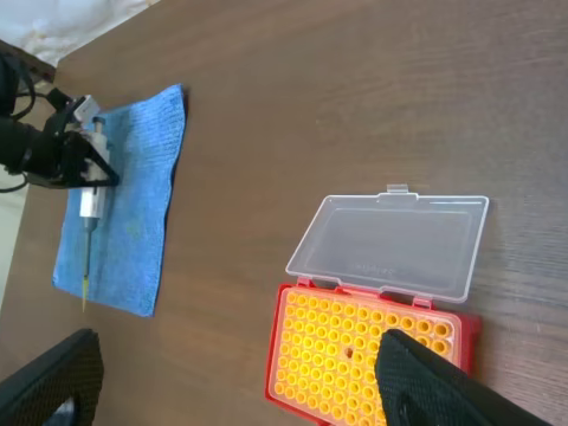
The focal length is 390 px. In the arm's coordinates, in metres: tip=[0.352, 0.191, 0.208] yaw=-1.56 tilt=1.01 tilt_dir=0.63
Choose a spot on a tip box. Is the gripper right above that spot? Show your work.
Tip box: pixel (359, 355)
Going straight down, the gripper lands at: (440, 339)
Offset right in the picture ~ -0.049 m
Offset up in the picture ~ -0.011 m
Picture right, in the arm's axes = (cos(yaw), sin(yaw)) = (cos(-1.56), sin(-1.56)) = (0.011, -1.000)
Picture up, in the arm's axes = (-sin(yaw), cos(yaw)) = (1.000, 0.011)
Move = offset right * picture right + offset up * picture up = -0.049 * (0.011, -1.000) + (-0.011) * (1.000, 0.011) = (-0.012, 0.049) m
Goal = tip + move = (0.352, 0.191) + (-0.012, 0.049) = (0.340, 0.240) m
Length of the move = sqrt((-0.012)**2 + 0.049**2) = 0.050 m
Lined up (within 0.02 m)? 0.050 >= 0.02, so no
